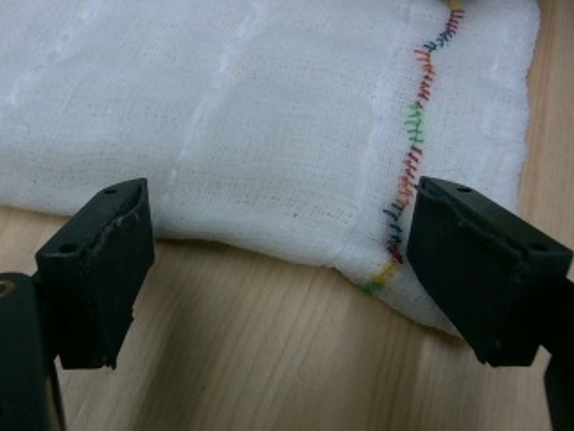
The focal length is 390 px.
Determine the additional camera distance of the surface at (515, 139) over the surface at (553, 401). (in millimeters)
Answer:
57 mm
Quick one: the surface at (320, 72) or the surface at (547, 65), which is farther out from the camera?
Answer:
The surface at (547, 65)
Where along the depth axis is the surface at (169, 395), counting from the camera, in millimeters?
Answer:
90 mm
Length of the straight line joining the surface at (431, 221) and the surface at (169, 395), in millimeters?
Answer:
71 mm
